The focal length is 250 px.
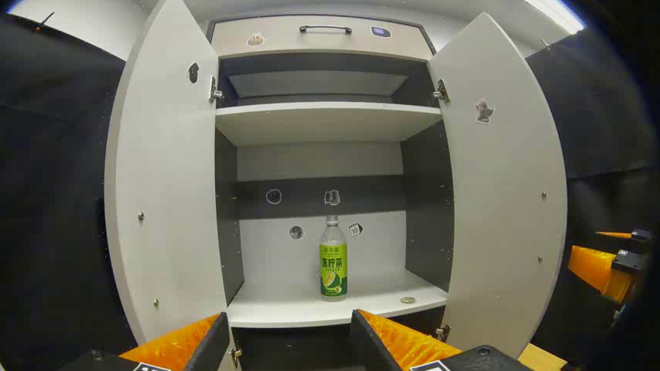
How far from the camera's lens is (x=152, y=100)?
18.6 centimetres

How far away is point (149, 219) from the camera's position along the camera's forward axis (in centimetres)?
18.3

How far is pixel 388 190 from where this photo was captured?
0.693 m

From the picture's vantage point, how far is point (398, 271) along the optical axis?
659 mm

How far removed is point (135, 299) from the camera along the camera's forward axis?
0.437 feet

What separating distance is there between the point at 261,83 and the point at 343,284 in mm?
558

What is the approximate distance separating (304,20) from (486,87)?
15.46 inches

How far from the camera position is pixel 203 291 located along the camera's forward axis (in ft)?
0.924

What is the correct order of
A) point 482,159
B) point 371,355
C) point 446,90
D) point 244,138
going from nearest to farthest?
point 371,355 < point 482,159 < point 446,90 < point 244,138

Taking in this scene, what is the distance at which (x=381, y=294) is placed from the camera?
51.0 cm

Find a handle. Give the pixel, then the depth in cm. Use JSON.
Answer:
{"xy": [325, 28], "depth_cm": 43.6}

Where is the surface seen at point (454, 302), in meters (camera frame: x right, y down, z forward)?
(0.264, 0.257, 0.410)

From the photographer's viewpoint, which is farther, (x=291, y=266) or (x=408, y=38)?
(x=291, y=266)

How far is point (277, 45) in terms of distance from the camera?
41.7 centimetres

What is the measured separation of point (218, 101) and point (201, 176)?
0.182 metres

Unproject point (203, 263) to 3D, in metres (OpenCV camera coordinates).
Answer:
(-0.175, 0.123, 0.304)

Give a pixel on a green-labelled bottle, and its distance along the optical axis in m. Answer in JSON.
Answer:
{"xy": [333, 259], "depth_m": 0.475}

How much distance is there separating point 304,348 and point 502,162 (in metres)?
0.647

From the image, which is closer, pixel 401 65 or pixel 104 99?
pixel 401 65
